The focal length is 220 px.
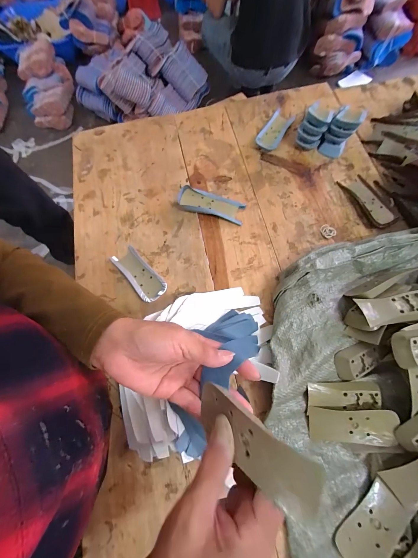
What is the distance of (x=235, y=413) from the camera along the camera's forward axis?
172 mm

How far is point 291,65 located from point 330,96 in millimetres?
1126

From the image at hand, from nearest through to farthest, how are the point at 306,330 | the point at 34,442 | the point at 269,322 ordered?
the point at 34,442
the point at 306,330
the point at 269,322

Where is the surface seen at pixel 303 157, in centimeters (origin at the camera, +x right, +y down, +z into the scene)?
(19.6, -25.2, 46.0)

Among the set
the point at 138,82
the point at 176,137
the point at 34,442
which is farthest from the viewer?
the point at 138,82

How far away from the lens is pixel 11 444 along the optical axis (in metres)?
0.141

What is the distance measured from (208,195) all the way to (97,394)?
359 millimetres

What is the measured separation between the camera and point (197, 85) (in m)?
1.333

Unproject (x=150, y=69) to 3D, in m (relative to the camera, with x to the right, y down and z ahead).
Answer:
(-0.341, -1.211, 1.283)

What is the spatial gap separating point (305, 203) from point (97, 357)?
421 mm

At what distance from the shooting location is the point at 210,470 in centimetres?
15.7

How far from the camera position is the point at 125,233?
1.363 feet

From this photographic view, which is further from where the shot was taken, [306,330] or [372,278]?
[372,278]

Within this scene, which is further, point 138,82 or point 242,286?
point 138,82

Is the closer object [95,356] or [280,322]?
[95,356]

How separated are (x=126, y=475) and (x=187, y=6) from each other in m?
2.734

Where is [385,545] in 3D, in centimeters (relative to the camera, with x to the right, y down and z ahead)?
(19.9, 30.1, 25.1)

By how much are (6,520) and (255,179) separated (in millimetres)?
515

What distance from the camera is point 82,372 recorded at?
8.75 inches

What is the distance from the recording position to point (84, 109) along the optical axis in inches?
56.57

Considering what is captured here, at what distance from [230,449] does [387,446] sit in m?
0.259

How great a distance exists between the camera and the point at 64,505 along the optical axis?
0.166 meters

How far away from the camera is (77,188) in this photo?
450mm
